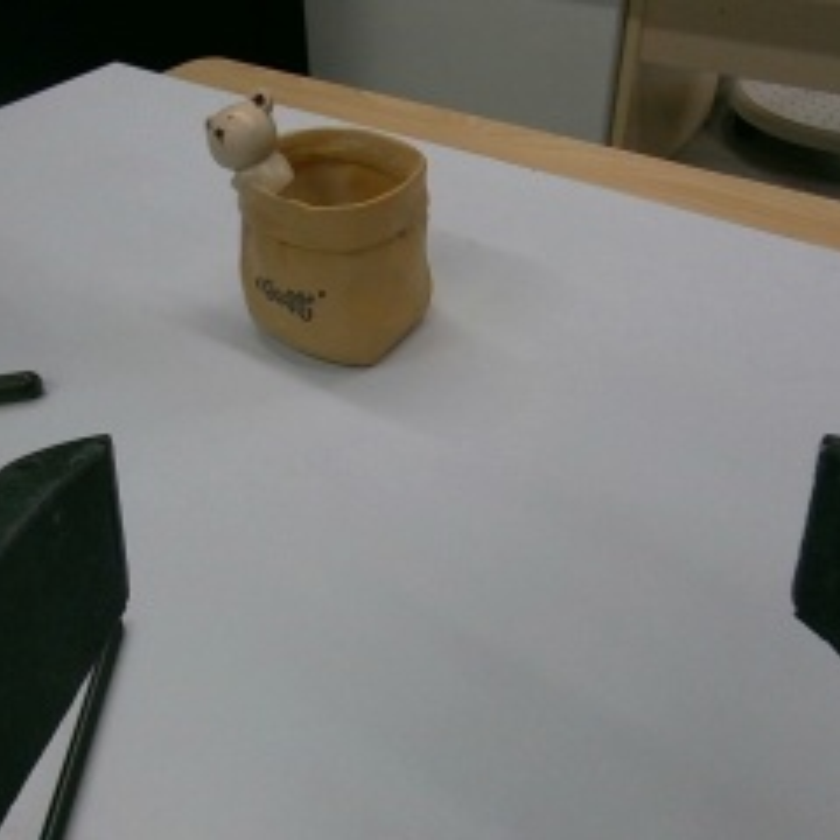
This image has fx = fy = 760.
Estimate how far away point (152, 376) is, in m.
0.33
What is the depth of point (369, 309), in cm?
30.9
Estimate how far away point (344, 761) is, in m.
0.21
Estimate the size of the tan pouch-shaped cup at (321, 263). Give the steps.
True size ≈ 10.2 cm
Opposite edges: (317, 126), (324, 360)
Size in pixels = √((324 − 317)² + (360 − 126)²) = 234 px
